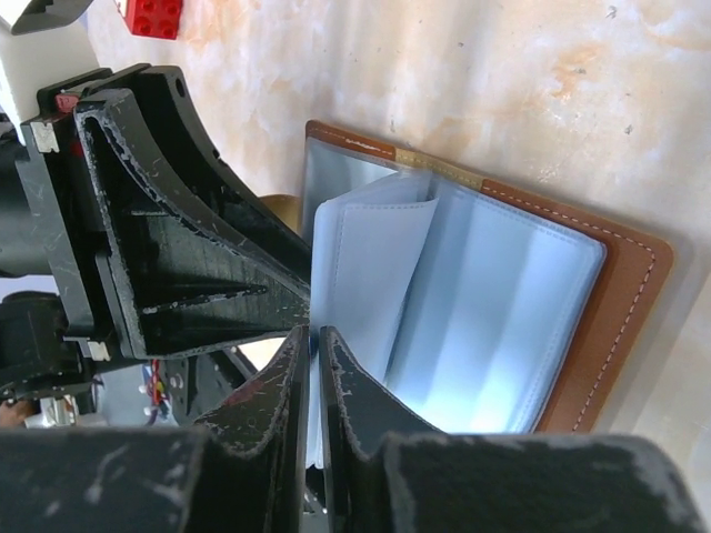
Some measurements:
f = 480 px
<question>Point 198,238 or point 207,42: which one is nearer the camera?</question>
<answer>Point 198,238 is closer.</answer>
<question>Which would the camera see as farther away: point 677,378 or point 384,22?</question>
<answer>My answer is point 384,22.</answer>
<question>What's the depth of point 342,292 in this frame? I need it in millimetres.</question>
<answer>I'd estimate 141 mm.</answer>
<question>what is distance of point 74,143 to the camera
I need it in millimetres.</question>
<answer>149 mm from the camera.</answer>
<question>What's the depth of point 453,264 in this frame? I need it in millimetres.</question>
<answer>165 mm.</answer>
